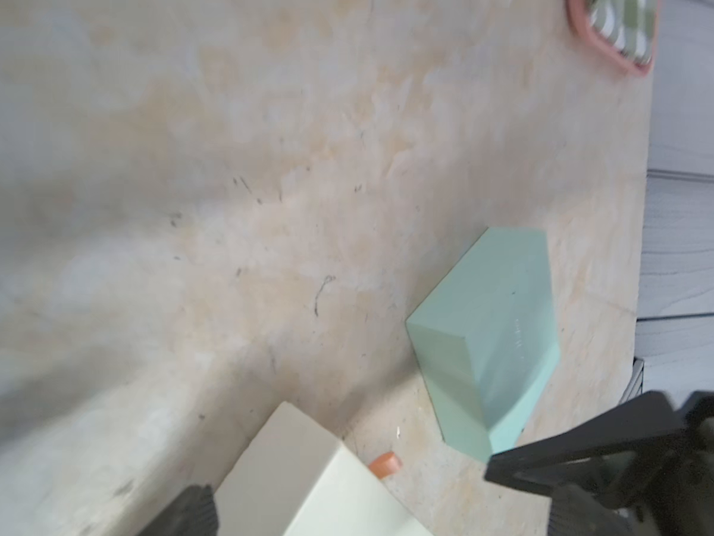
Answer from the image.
Question: Along the approach vector, what's the offset from the TCP to the mint-green box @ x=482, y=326?
Answer: around 94 mm

Question: What lateral correction lines the TCP up with the mint-green box?
Answer: right 52 mm

